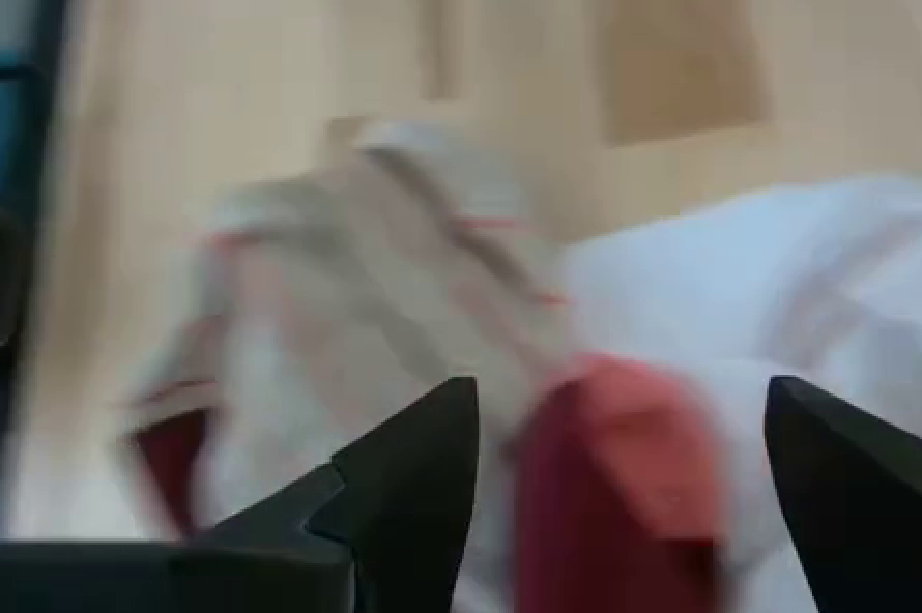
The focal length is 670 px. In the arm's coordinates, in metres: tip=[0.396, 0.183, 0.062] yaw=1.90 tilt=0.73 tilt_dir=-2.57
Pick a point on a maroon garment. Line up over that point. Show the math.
Maroon garment: pixel (608, 444)
Going straight down, the gripper lands at: (643, 439)
Offset right in the picture ≈ -0.008 m
Offset up in the picture ≈ -0.001 m
Picture right, in the arm's axes = (cos(yaw), sin(yaw)) = (cos(1.90), sin(1.90)) = (-0.323, 0.946)
Picture up, in the arm's axes = (-sin(yaw), cos(yaw)) = (-0.946, -0.323)
Move = offset right × picture right + offset up × picture up = -0.008 × (-0.323, 0.946) + (-0.001) × (-0.946, -0.323) = (0.004, -0.007) m
New position = tip + move = (0.396, 0.183) + (0.004, -0.007) = (0.400, 0.176) m
Length of the move = √(0.004² + (-0.007)²) = 0.008 m
Lined up before moving (within 0.02 m)? 0.008 < 0.02, so yes
